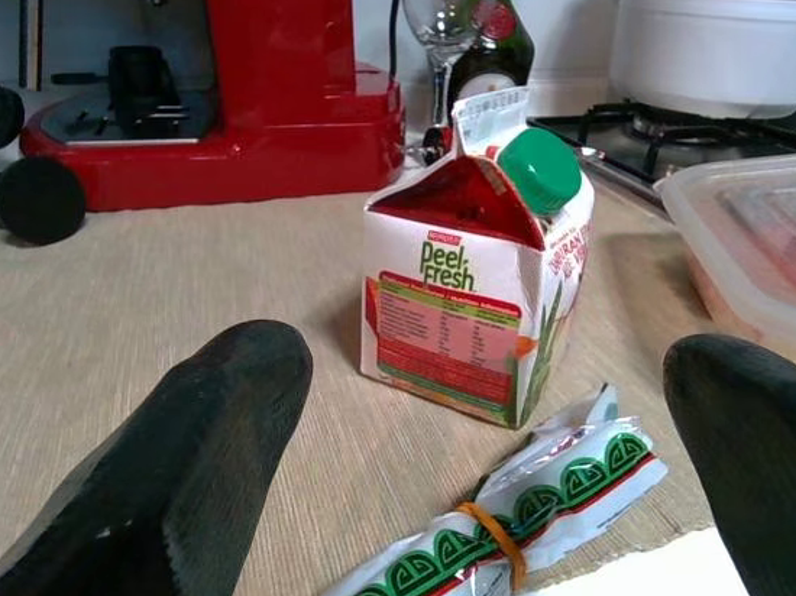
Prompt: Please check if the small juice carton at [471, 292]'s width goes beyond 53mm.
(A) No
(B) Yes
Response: B

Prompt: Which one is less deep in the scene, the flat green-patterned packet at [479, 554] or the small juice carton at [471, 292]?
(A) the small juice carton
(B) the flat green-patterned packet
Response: B

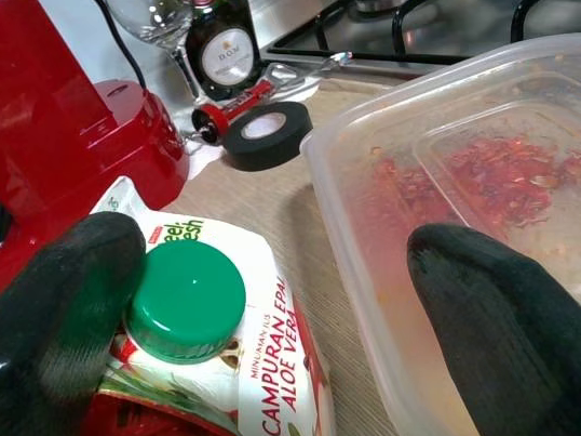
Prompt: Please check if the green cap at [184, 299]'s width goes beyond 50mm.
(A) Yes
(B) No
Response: B

